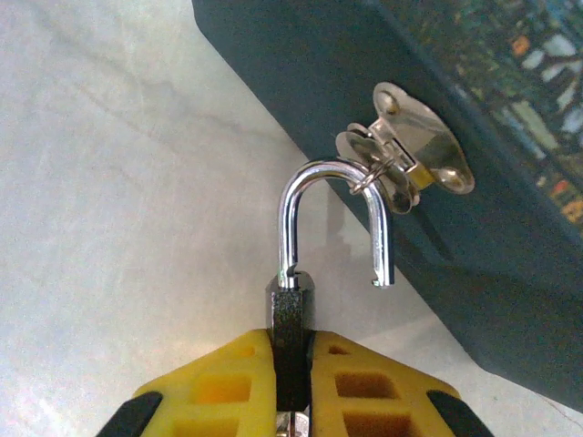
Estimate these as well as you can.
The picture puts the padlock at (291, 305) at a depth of 3.3 inches.
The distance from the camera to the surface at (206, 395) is 2.8 inches.
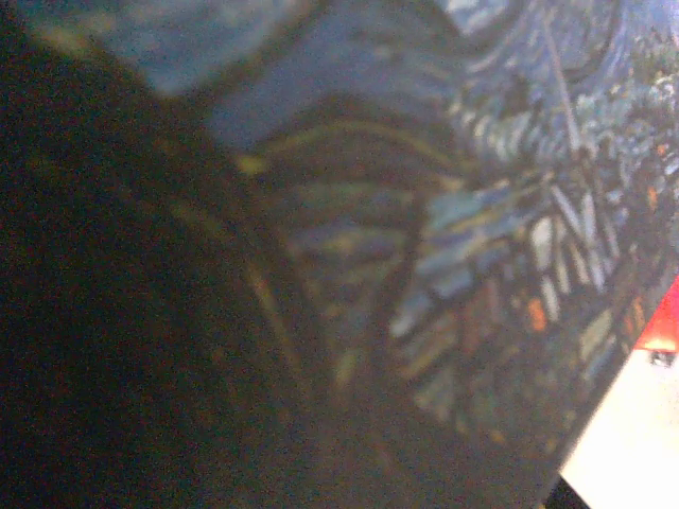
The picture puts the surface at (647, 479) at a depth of 9.9 inches.
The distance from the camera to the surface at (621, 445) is 9.1 inches.
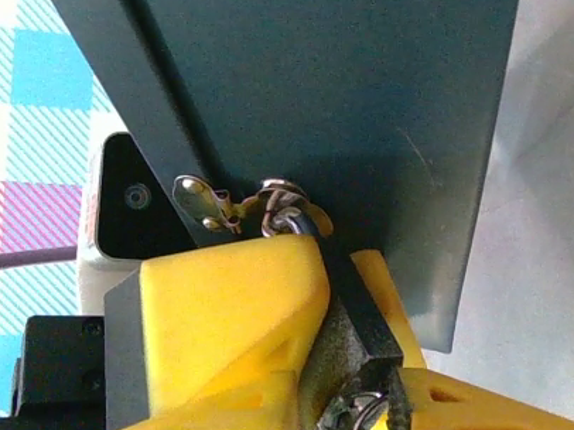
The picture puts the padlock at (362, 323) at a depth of 3.6 inches.
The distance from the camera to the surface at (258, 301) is 3.8 inches.
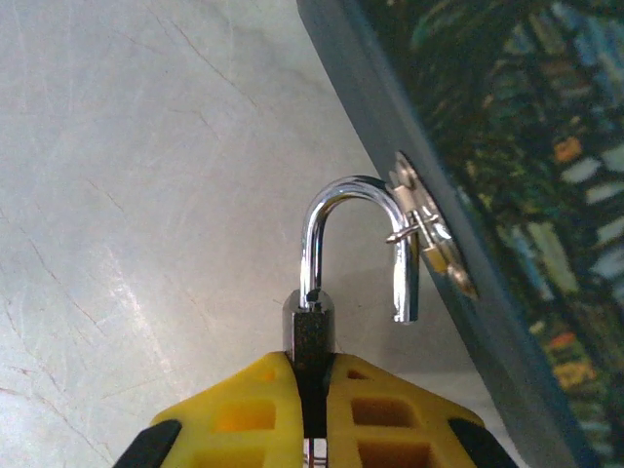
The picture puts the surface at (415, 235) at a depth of 3.0 inches.
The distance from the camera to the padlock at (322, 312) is 3.4 inches.
